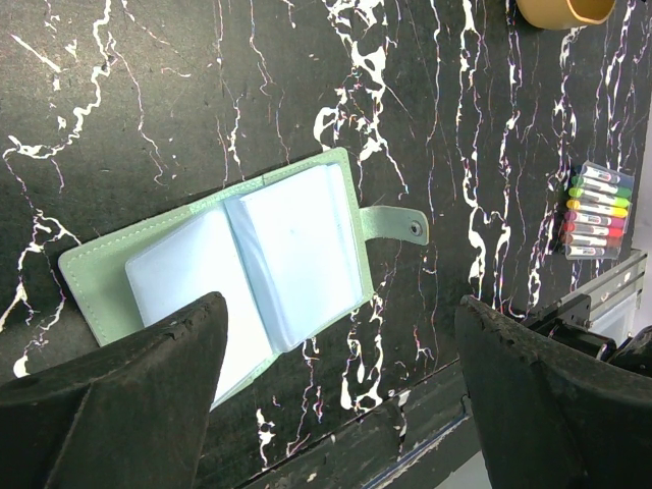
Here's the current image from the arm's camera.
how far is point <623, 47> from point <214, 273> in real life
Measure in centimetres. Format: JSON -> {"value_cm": 52.4}
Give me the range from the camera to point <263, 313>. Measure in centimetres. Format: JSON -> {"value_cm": 24.3}
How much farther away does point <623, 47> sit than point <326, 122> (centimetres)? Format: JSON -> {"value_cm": 22.0}
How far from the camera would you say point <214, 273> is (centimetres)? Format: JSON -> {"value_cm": 21.6}
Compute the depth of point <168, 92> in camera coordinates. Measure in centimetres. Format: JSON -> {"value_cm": 20.1}
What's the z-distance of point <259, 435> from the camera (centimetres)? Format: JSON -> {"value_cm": 26.7}
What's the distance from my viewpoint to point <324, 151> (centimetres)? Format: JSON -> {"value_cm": 25.9}
